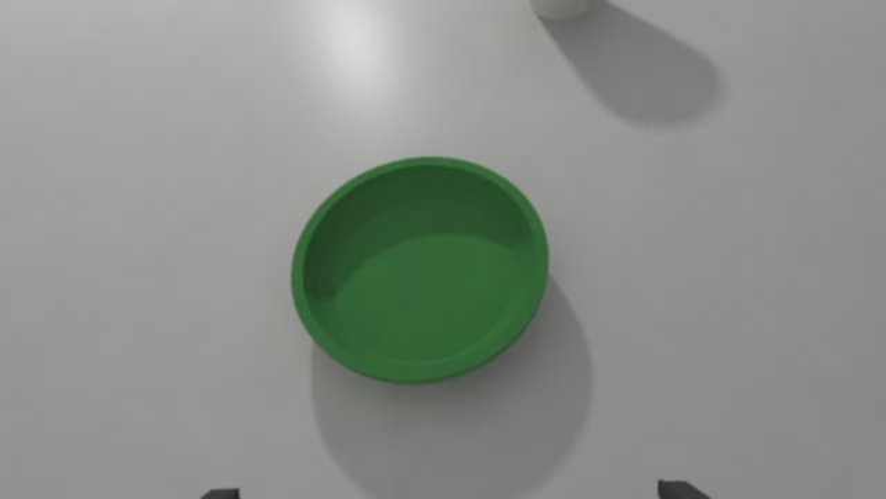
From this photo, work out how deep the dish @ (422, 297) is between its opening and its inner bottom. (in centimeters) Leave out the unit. 1.4
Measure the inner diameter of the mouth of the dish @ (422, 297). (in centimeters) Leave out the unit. 8.2
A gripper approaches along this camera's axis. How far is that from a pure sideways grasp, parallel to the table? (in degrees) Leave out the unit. 57
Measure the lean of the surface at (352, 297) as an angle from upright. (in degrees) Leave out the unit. 90
